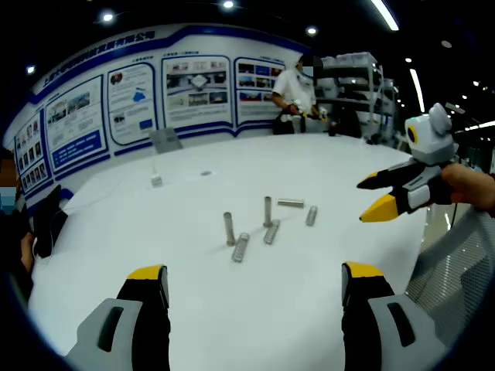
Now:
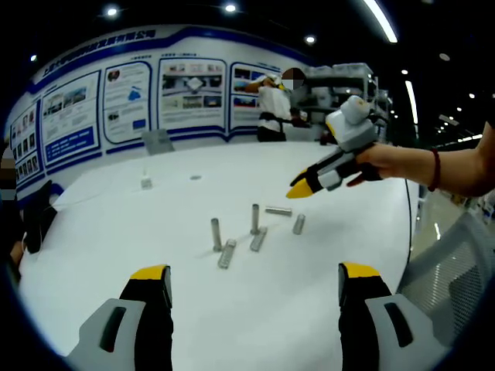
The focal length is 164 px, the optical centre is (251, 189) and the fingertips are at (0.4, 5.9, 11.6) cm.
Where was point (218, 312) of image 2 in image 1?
[231, 307]
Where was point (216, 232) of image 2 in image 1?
[228, 226]
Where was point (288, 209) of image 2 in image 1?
[301, 200]
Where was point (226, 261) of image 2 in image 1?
[239, 255]
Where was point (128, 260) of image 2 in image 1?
[138, 259]
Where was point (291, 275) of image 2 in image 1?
[305, 268]
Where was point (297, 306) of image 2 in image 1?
[310, 300]
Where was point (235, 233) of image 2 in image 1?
[248, 227]
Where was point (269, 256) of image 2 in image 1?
[282, 249]
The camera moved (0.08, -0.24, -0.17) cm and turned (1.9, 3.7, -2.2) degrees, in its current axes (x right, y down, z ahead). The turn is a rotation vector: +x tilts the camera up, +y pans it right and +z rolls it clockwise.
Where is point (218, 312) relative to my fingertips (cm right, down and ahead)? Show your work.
Same point in image 1: (231, 307)
Lens distortion: too large to triangulate
Depth by eye ≈ 15.0 cm
Right of the camera ≈ -3.9 cm
Down from the camera ≈ 14.4 cm
Offset = (right, down, depth) - fingertips = (-3.9, 14.4, 15.0) - (0.4, 5.9, 11.6) = (-4.3, 8.5, 3.4) cm
If I closed now, would that point be between the fingertips? no
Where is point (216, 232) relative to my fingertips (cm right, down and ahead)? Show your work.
Same point in image 1: (228, 226)
Lens distortion: small
With the camera's turn undone = (228, 226) rotated by (-1.9, -3.7, 2.2) degrees = (215, 231)
Parallax in x = 215 - 216 = -1 px, too small to triangulate
Depth by eye ≈ 23.2 cm
Right of the camera ≈ -5.2 cm
Down from the camera ≈ 6.3 cm
Offset = (right, down, depth) - fingertips = (-5.2, 6.3, 23.2) - (0.4, 5.9, 11.6) = (-5.6, 0.4, 11.6) cm
If I closed now, would that point be between the fingertips? no
